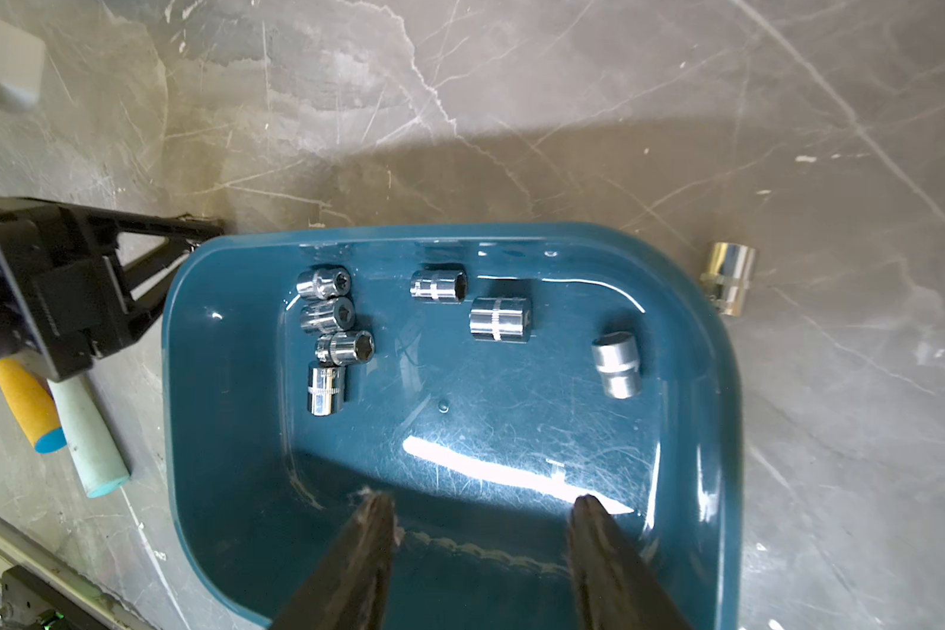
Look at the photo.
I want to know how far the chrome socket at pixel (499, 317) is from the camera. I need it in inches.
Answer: 7.2 inches
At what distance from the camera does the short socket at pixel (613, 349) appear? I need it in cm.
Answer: 16.7 centimetres
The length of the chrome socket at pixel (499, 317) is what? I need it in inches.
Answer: 1.1 inches
